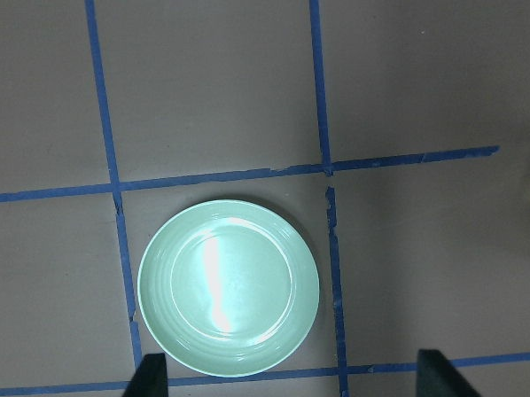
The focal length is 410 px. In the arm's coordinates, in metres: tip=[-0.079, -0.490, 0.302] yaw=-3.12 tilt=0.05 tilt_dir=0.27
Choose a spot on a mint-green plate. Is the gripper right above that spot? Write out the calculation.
Mint-green plate: pixel (228, 288)
Spot straight below the gripper: (280, 232)
Gap right in the image ≈ -0.061 m
Gap up in the image ≈ -0.067 m
Image right, in the arm's axes = (cos(yaw), sin(yaw)) = (cos(-3.12), sin(-3.12)) = (-1.000, -0.022)
Image up, in the arm's axes = (-sin(yaw), cos(yaw)) = (0.022, -1.000)
Move = gap right · image right + gap up · image up = -0.061 · (-1.000, -0.022) + (-0.067) · (0.022, -1.000) = (0.060, 0.068) m
Target = tip + move = (-0.079, -0.490) + (0.060, 0.068) = (-0.019, -0.422) m
Length of the move = √(0.060² + 0.068²) = 0.091 m
Lined up (within 0.02 m)? 0.091 ≥ 0.02, so no
